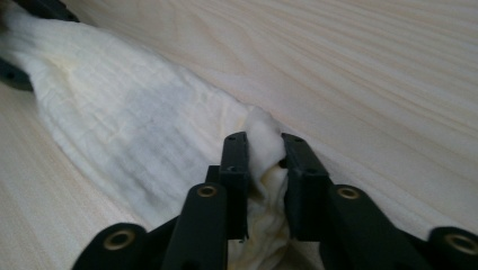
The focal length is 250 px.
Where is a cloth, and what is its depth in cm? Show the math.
Position in the image: (140, 120)
Edge pixels: (111, 195), (181, 68)
Apparent span = √((181 − 111)² + (195 − 68)²) = 145 px
Physical span ≈ 6.9 cm
Depth = focal length × physical span / apparent span = 250 × 6.9 / 145 = 11.9 cm
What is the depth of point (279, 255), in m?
0.081
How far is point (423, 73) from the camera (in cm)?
12.6
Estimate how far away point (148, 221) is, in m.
0.089
